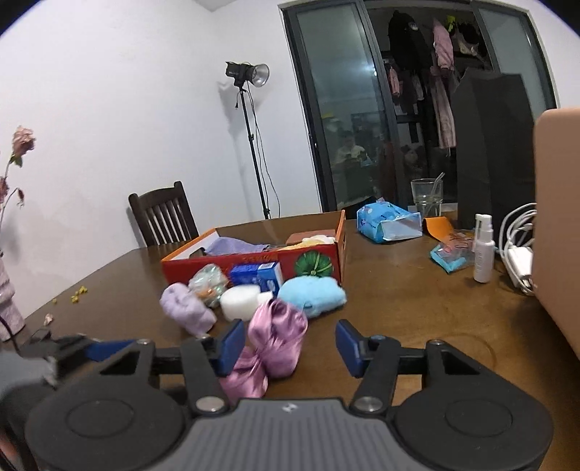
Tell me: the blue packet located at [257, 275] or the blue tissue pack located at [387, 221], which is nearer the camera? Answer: blue packet
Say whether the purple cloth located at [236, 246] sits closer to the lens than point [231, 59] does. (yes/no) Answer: Yes.
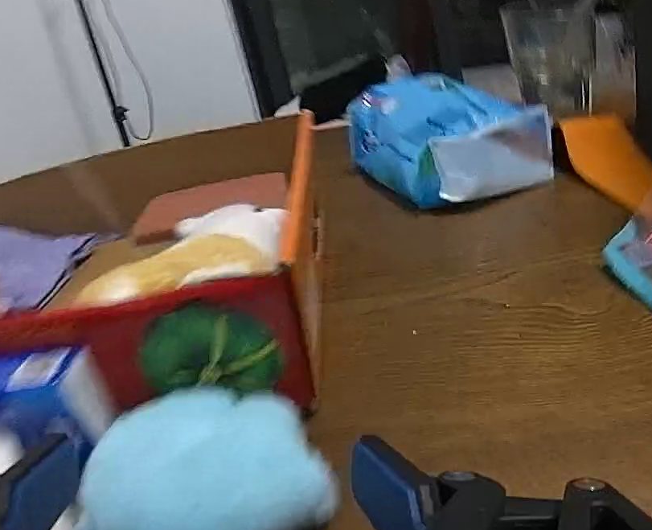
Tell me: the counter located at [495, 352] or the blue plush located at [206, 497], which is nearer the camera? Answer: blue plush
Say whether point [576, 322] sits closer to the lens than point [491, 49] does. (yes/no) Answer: Yes.
